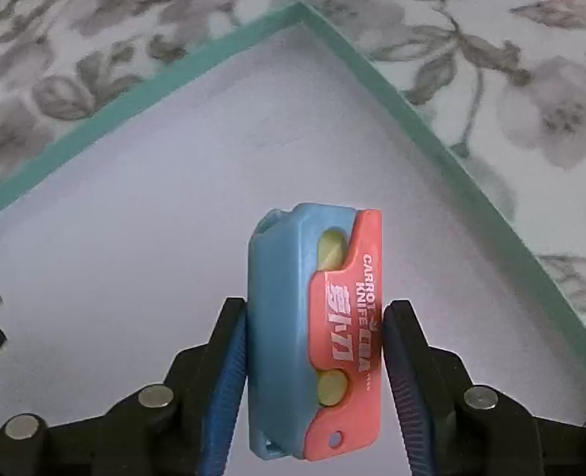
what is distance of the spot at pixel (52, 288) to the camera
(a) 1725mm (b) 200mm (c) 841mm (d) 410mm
b
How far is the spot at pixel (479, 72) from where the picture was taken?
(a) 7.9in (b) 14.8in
a
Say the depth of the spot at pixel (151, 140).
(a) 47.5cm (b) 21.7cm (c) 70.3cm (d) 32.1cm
b
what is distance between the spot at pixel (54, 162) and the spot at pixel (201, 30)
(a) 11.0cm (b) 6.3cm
a
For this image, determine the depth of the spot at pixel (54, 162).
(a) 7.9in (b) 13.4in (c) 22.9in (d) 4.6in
a
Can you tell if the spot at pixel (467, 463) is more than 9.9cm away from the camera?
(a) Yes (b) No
b
